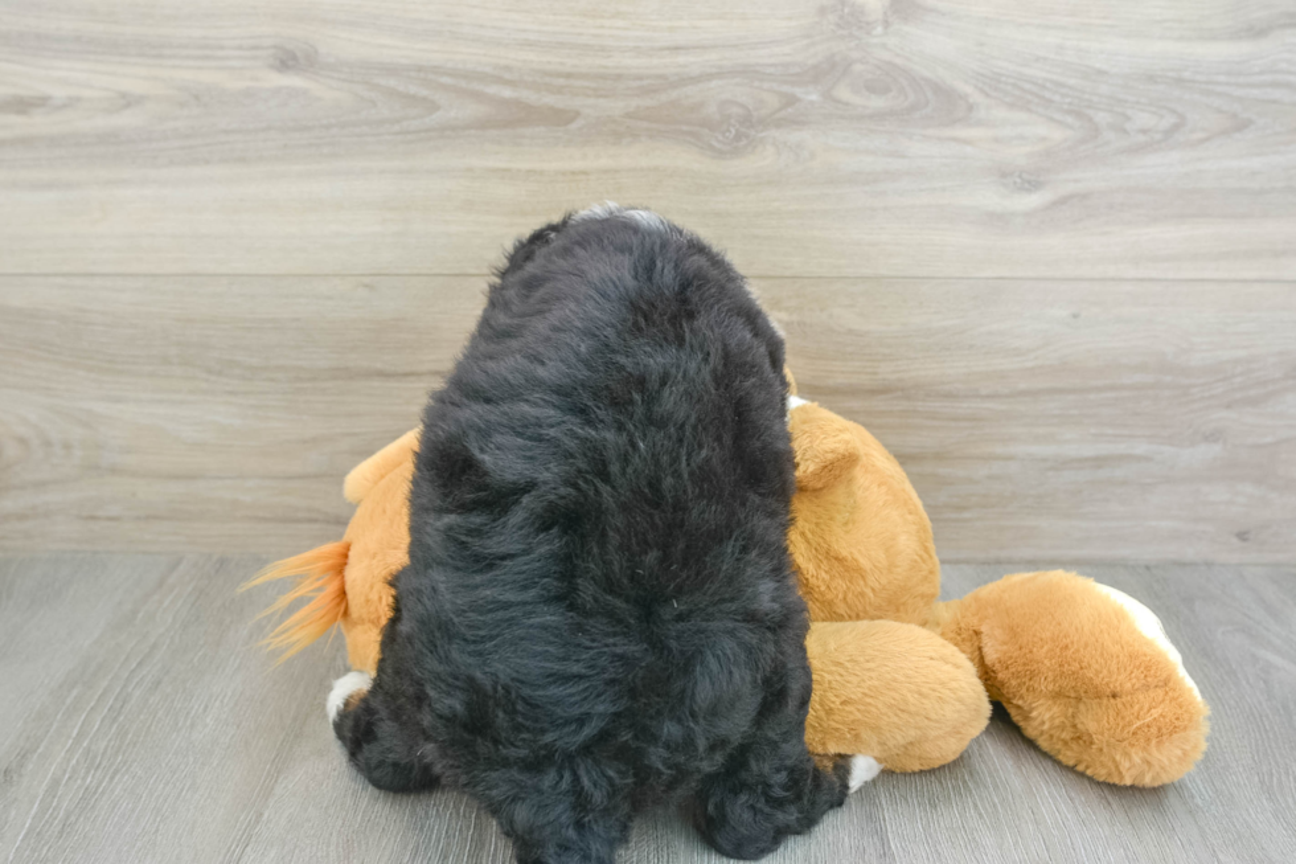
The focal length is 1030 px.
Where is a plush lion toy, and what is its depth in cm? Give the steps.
Location: (864, 622)
Endpoints: (269, 569), (1194, 688)
Size in the image = sqrt((1194 - 269)**2 + (688 - 569)**2) = 933 px
True size ~ 48.0 cm
Distance from the camera = focal length * true size / size in the image = 1030 * 48.0 / 933 = 53.0 cm
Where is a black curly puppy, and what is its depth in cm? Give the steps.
Location: (601, 560)
Endpoints: (585, 862), (622, 211)
Size in the image = sqrt((622 - 585)**2 + (862 - 211)**2) = 652 px
True size ~ 27.2 cm
Distance from the camera = focal length * true size / size in the image = 1030 * 27.2 / 652 = 43.0 cm
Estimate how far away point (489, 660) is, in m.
0.420
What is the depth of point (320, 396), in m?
0.716
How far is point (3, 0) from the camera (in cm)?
64.3
